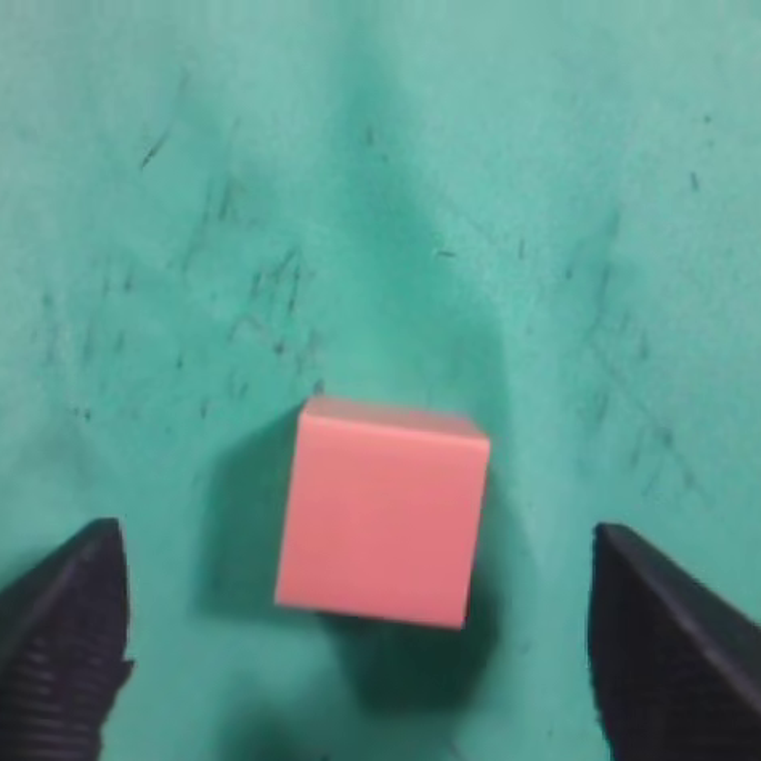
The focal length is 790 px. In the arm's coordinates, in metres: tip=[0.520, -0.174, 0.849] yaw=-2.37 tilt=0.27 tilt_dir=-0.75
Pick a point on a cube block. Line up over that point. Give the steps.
Cube block: pixel (382, 514)
Spot straight below the gripper: (354, 518)
Gap right in the picture ≈ 0.005 m
Gap up in the picture ≈ 0.001 m
Picture right, in the arm's axes = (cos(yaw), sin(yaw)) = (cos(-2.37), sin(-2.37)) = (-0.717, -0.697)
Picture up, in the arm's axes = (-sin(yaw), cos(yaw)) = (0.697, -0.717)
Move = gap right · picture right + gap up · picture up = 0.005 · (-0.717, -0.697) + 0.001 · (0.697, -0.717) = (-0.003, -0.004) m
New position = tip + move = (0.520, -0.174) + (-0.003, -0.004) = (0.517, -0.178) m
Length of the move = √((-0.003)² + (-0.004)²) = 0.005 m
Lined up before moving (within 0.02 m)? 0.005 < 0.02, so yes
